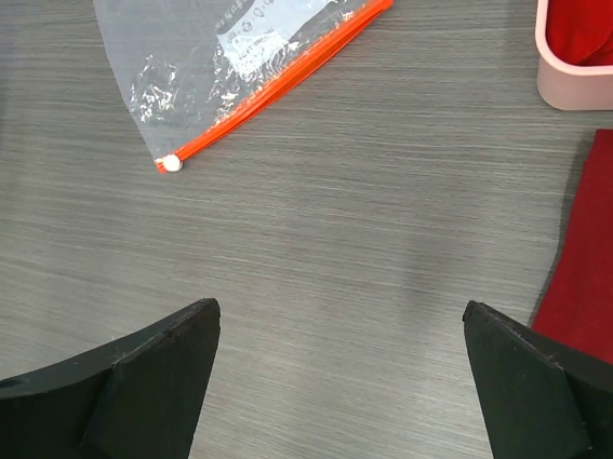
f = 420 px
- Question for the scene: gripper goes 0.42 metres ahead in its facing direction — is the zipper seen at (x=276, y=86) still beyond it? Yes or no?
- No.
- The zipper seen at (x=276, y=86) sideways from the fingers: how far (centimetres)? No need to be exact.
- From here, 6 centimetres left.
